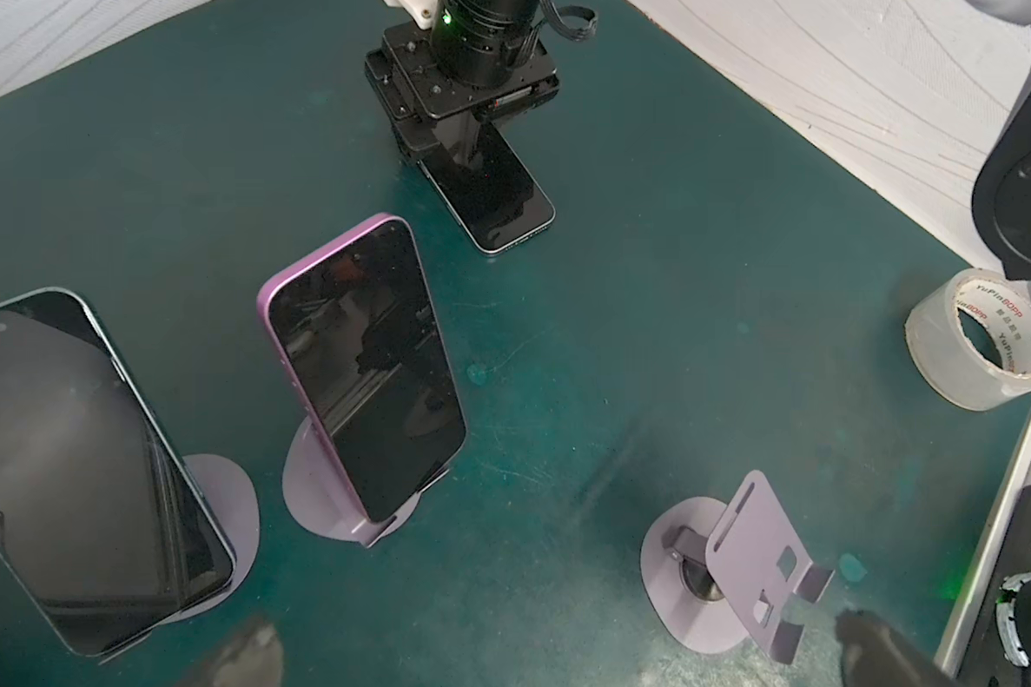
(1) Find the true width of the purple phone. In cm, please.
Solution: 7.0cm wide.
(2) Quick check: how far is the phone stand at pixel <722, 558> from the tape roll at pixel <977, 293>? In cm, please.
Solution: About 34.3cm.
